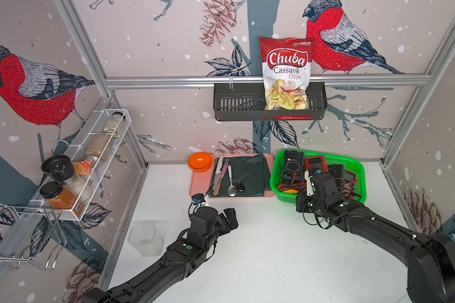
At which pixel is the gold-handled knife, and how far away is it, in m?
(216, 192), 1.106 m
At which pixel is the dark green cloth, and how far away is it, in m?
(251, 170), 1.183 m
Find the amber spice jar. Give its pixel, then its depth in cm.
(55, 196), 60.4 cm
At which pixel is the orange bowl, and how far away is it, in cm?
(198, 162), 117.9 cm
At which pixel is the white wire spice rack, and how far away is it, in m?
(68, 190), 0.635 m
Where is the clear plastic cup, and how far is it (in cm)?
(144, 236), 90.5 cm
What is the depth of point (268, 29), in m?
0.850
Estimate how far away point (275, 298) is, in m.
0.848
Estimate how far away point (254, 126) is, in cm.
115.0
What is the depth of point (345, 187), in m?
1.033
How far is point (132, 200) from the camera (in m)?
1.155
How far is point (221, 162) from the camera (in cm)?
121.1
